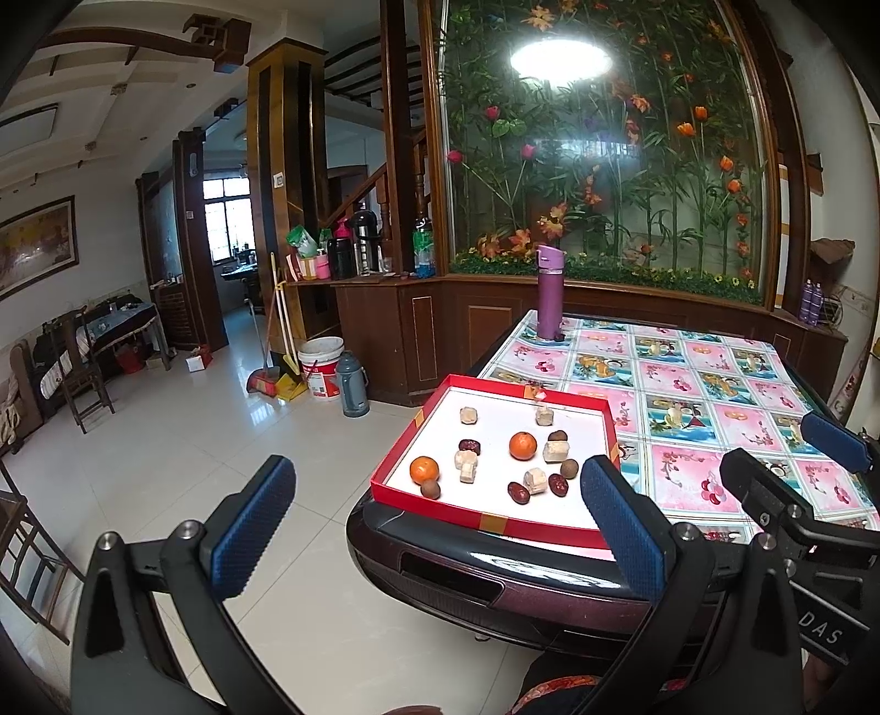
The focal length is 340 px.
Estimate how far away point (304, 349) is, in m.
2.050
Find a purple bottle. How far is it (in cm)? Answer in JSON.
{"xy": [551, 259], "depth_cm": 70.1}
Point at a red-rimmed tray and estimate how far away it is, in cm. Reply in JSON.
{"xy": [429, 423], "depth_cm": 46.8}
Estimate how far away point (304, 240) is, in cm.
183.0
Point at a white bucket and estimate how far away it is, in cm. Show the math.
Pixel: (319, 356)
Edge pixels: (320, 337), (320, 400)
Apparent size = 400 - 337 = 63 px
Physical size ~ 39.4 cm
Depth = focal length * physical size / apparent size = 340 * 39.4 / 63 = 212.6 cm
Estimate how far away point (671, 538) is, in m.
0.061
